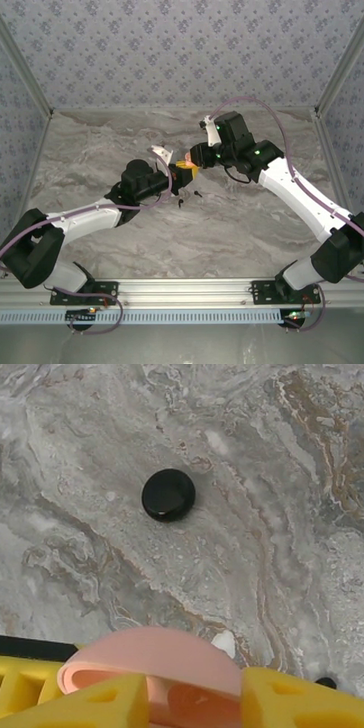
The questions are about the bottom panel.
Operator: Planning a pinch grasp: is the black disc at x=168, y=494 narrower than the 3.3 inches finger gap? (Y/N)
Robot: Y
